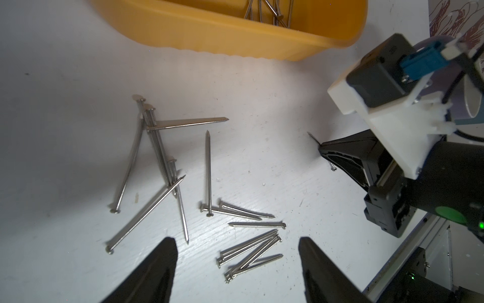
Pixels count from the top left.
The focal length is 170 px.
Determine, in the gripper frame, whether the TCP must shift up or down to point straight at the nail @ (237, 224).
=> down
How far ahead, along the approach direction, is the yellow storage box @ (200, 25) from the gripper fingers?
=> 5.7 centimetres
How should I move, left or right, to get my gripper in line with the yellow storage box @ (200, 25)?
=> left
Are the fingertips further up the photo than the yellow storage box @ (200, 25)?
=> no
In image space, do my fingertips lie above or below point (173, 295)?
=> above
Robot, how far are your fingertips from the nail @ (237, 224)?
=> 8.6 centimetres
